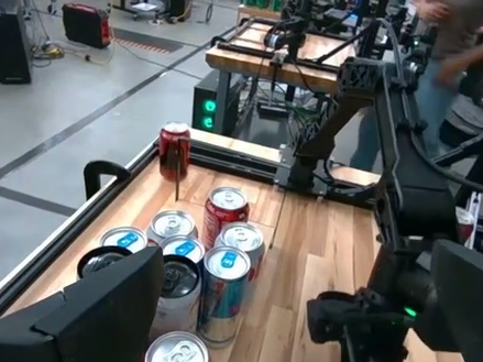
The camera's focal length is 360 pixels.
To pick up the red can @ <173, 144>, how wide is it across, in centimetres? 6.7
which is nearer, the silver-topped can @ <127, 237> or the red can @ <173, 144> silver-topped can
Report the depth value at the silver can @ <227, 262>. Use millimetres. 398
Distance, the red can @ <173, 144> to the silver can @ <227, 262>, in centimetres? 42.9
